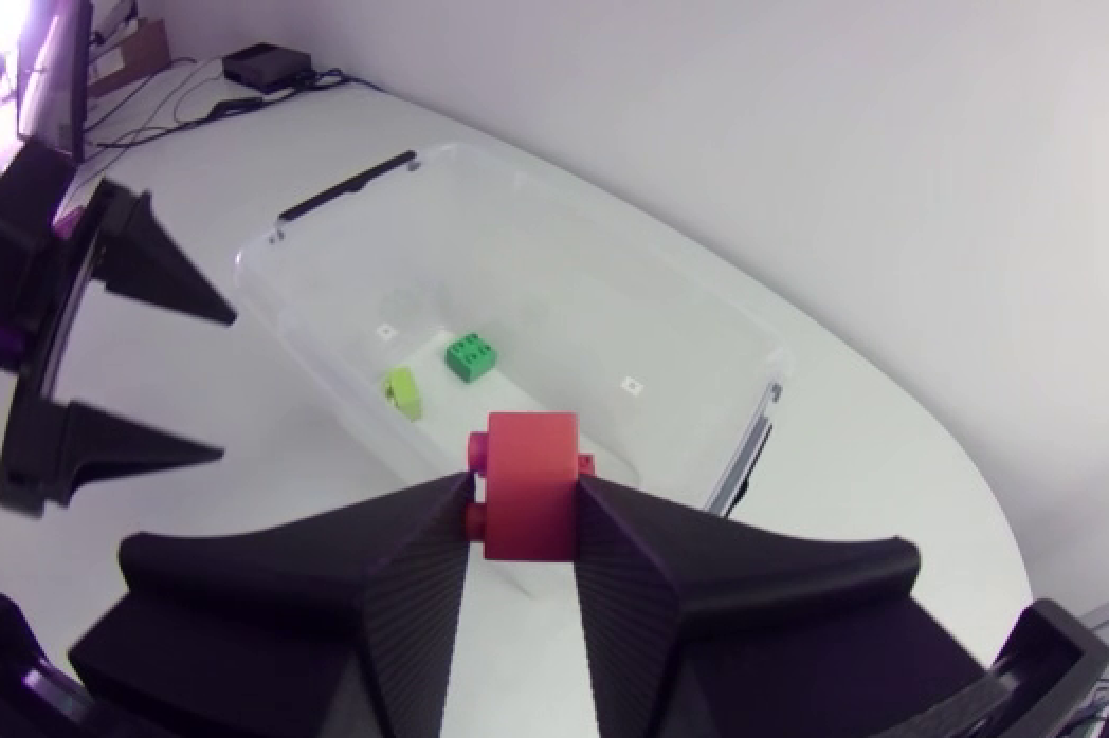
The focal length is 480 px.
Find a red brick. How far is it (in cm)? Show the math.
Location: (530, 485)
Edges: (536, 413), (536, 561)
Size in pixels = 561 − 413 = 148 px
True size ≈ 3.2 cm
Depth = focal length × true size / size in pixels = 480 × 3.2 / 148 = 10.4 cm
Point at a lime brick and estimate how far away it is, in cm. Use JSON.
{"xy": [405, 390], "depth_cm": 36.3}
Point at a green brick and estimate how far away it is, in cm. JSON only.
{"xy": [473, 354], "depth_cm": 40.5}
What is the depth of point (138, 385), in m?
0.357
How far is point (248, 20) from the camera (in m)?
0.875
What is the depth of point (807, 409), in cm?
44.9
